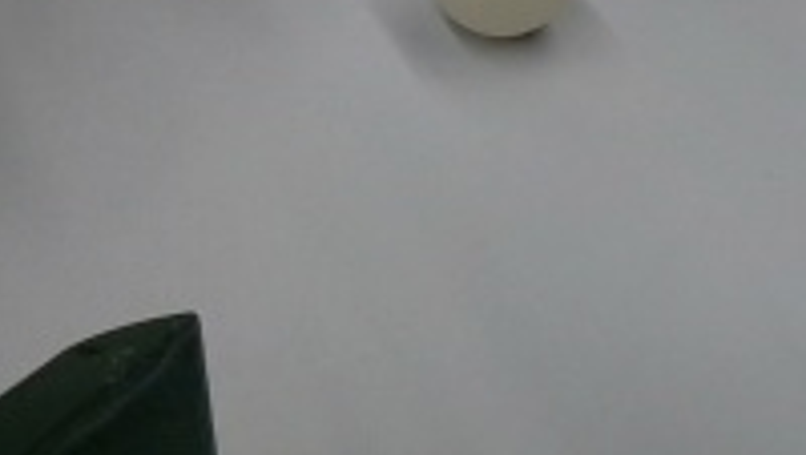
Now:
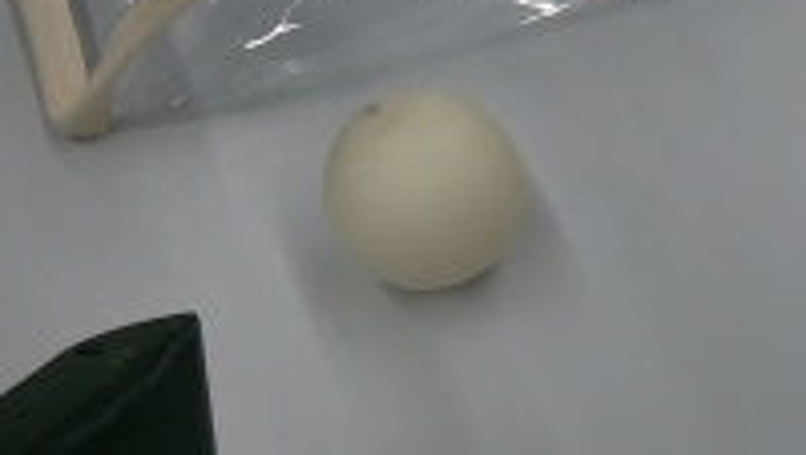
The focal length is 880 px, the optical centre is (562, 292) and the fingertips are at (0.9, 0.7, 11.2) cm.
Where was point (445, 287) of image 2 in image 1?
[513, 36]
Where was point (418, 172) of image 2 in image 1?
out of view
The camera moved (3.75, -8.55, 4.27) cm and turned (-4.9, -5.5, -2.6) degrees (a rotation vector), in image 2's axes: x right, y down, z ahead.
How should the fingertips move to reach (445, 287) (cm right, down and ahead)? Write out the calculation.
In image 1: (513, 36)
Lens distortion: small
With the camera's turn undone = (513, 36) rotated by (4.9, 5.5, 2.6) degrees = (611, -48)
Disparity in y = -48 − 287 = -335 px
Pixels from centre = -48 − 292 = -340 px
Depth = (focal length × move down − pixels from centre × move ahead) / disparity = (880 × (-8.55) − (-340) × 4.27) / (-335) = (-7524 − (-1451.8)) / (-335) = -6072.2 / (-335) = 18.1 cm
Right of the camera = (x − centre x) × depth / focal length = (445 − 562) × 18.1 / 880 = -2.4 cm
Down from the camera = (y − centre y) × depth / focal length = (287 − 292) × 18.1 / 880 = -0.1 cm
Offset = (right, down, depth) − fingertips = (-2.4, -0.1, 18.1) − (0.9, 0.7, 11.2) = (-3.3, -0.8, 6.9) cm
Between the fingers? no
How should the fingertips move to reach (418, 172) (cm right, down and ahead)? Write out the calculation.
In image 1: out of view, so can't triangulate
Depth ≈ 15.9 cm
Right of the camera = (x − centre x) × depth / focal length = (418 − 562) × 15.9 / 880 = -2.6 cm
Down from the camera = (y − centre y) × depth / focal length = (172 − 292) × 15.9 / 880 = -2.2 cm
Offset = (right, down, depth) − fingertips = (-2.6, -2.2, 15.9) − (0.9, 0.7, 11.2) = (-3.5, -2.9, 4.7) cm
Between the fingers? no
